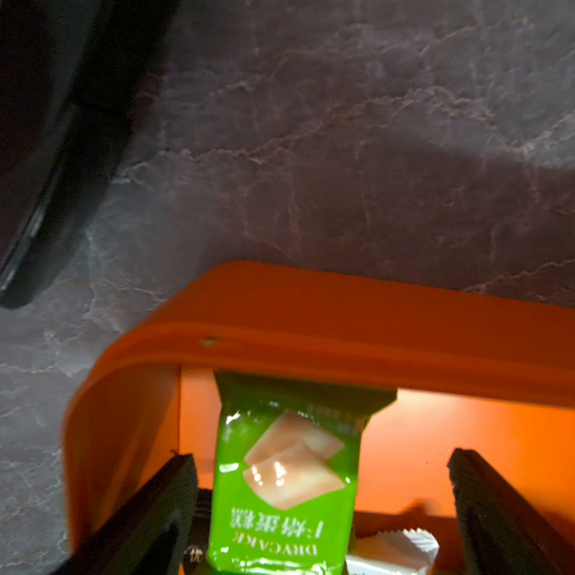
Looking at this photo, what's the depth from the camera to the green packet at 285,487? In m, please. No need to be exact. Roughly 0.09 m
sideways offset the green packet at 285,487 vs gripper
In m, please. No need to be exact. Left by 0.01 m
